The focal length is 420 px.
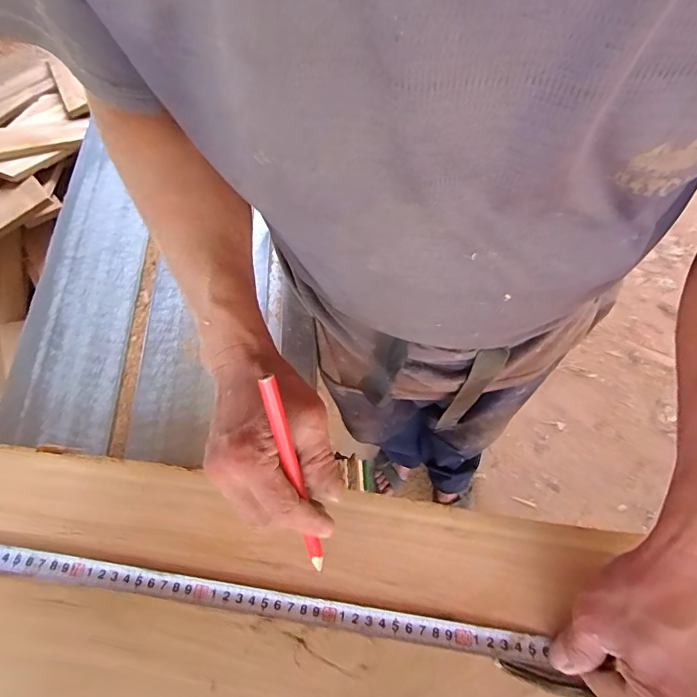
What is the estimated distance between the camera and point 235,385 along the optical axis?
29.0 centimetres

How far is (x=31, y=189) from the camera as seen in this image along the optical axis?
4.136ft

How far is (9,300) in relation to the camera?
4.264 feet

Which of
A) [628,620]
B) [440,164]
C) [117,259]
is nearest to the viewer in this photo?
[440,164]

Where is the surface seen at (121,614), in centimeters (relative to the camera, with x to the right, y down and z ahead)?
(-17.0, 19.9, 31.5)

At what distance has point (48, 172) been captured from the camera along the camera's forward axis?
1309 millimetres

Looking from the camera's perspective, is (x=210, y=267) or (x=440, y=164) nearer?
(x=440, y=164)

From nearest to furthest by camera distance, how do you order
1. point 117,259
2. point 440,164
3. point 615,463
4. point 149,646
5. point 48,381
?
point 440,164 < point 149,646 < point 48,381 < point 117,259 < point 615,463

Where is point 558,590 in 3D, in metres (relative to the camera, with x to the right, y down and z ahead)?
(0.163, 0.188, 0.328)

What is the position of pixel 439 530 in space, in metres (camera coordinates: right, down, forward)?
(0.074, 0.148, 0.342)

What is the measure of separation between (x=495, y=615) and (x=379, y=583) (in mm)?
90

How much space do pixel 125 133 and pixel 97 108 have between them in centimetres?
3.0

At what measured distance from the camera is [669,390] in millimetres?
1357

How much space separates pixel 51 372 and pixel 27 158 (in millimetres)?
1222

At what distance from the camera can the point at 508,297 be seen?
257 mm

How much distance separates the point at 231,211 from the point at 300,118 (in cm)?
16.4

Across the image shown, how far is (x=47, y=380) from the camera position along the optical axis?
1.367ft

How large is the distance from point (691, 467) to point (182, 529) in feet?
1.177

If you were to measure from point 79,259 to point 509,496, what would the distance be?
117.2 cm

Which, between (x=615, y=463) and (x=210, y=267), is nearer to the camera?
(x=210, y=267)

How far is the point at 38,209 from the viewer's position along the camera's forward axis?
3.945 feet

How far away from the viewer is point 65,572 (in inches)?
12.94

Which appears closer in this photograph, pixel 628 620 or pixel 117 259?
pixel 628 620
